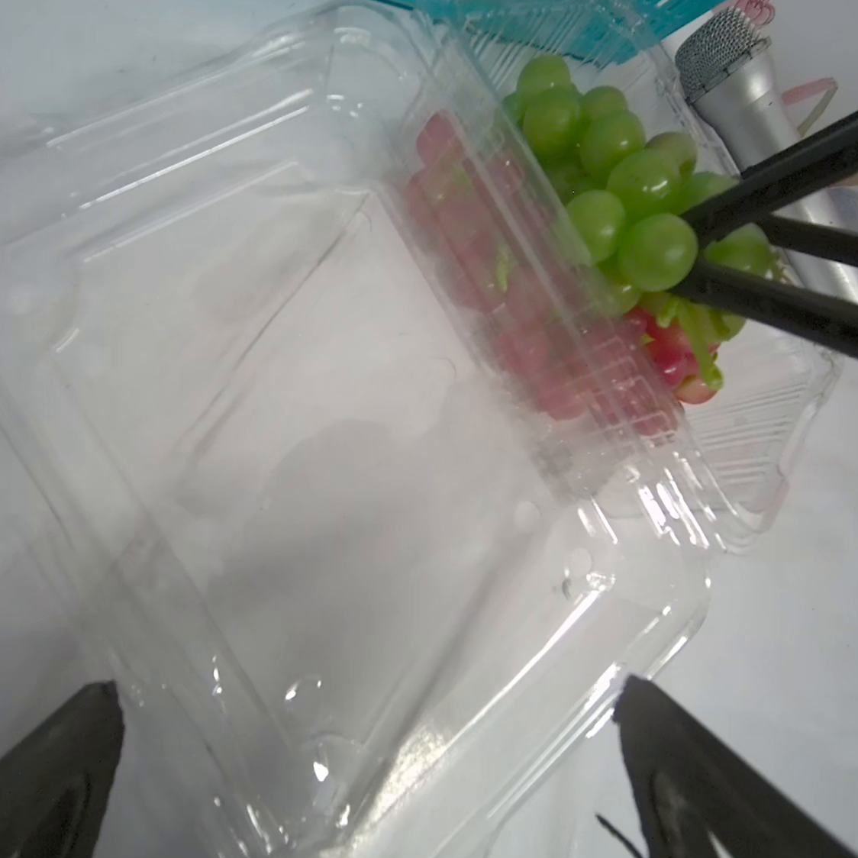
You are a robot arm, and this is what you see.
With depth held fixed, what translation aligns the gripper with the silver microphone? Round it.
right by 22 cm, then up by 13 cm
Along the approach direction, how far is the silver microphone past the fingertips? Round it.
31 cm
